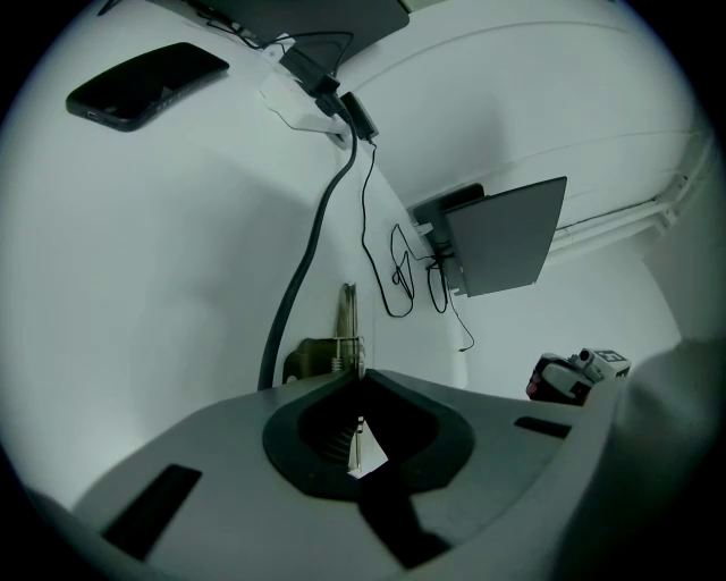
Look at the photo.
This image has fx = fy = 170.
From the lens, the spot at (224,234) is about 8.7 centimetres away.
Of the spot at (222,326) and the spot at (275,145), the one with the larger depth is the spot at (275,145).
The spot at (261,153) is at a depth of 12.0 centimetres.
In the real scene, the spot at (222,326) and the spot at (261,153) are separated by 15.0 centimetres, point to point.
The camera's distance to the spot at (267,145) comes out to 12.6 centimetres.
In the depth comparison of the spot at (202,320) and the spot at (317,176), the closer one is the spot at (202,320).
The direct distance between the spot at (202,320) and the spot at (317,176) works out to 19.0 centimetres.
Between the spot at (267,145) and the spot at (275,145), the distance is 1.2 centimetres.
